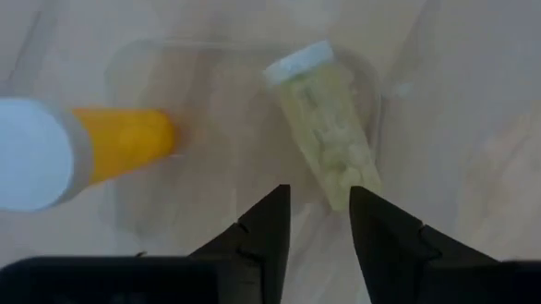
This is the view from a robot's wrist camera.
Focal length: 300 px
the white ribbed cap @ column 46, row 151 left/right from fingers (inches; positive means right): -2.6
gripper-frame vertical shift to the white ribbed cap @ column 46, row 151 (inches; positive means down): -1.3
